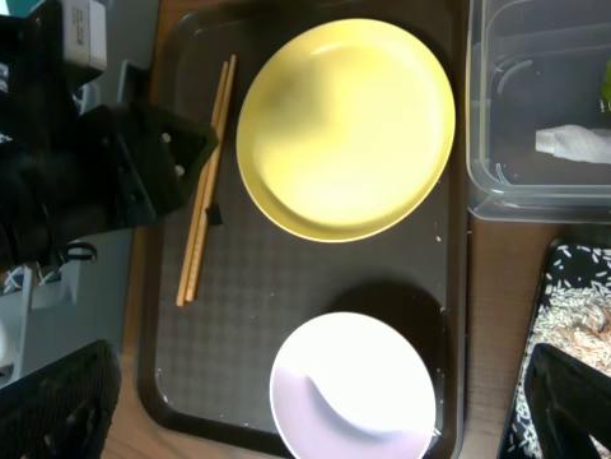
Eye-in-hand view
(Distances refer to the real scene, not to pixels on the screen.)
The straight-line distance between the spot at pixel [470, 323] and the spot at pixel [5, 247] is 11.3 inches.
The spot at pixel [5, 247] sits 7.3 inches from the camera.
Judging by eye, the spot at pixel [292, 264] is 14.2 inches from the camera.
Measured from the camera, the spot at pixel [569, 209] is 11.1 inches away.
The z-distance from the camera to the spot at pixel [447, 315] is 12.1 inches.
